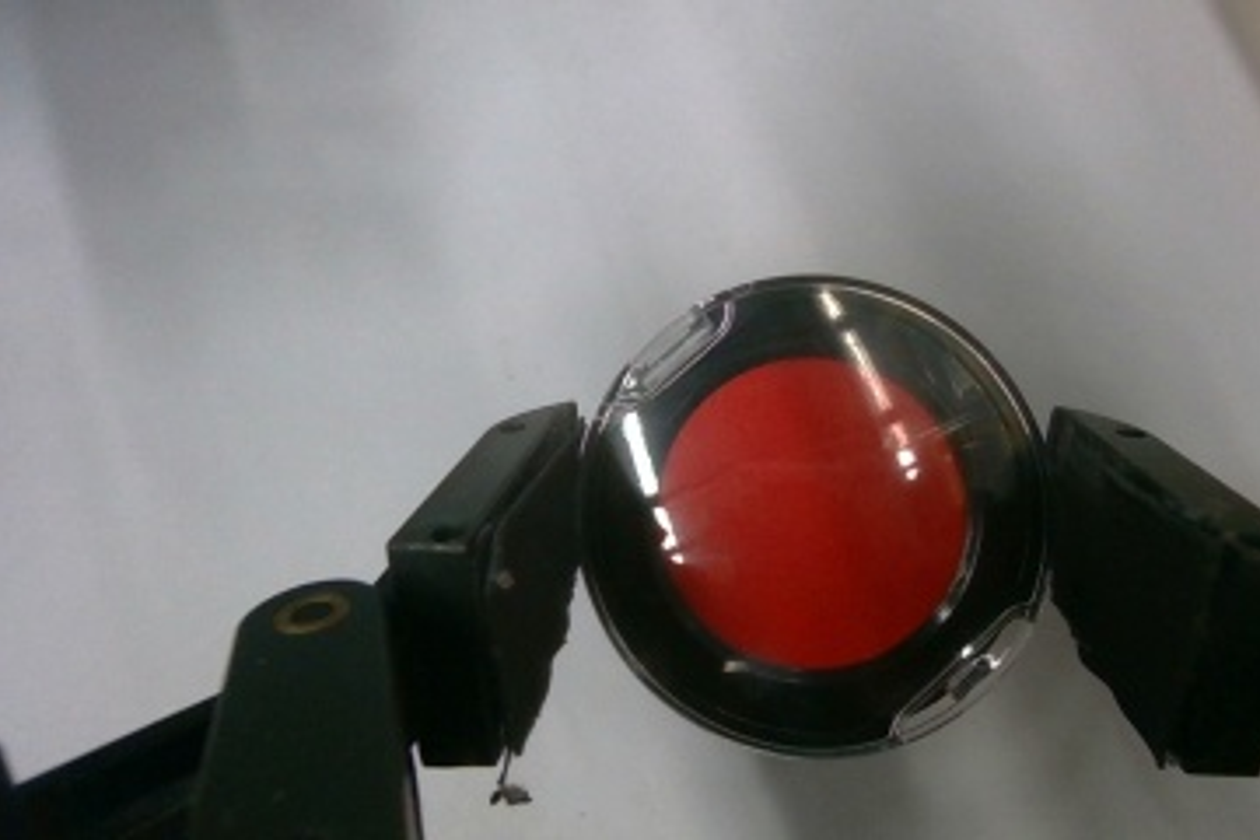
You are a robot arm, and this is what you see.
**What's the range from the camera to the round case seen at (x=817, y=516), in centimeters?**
8.4 centimeters

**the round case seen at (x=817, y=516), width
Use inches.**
2.0 inches

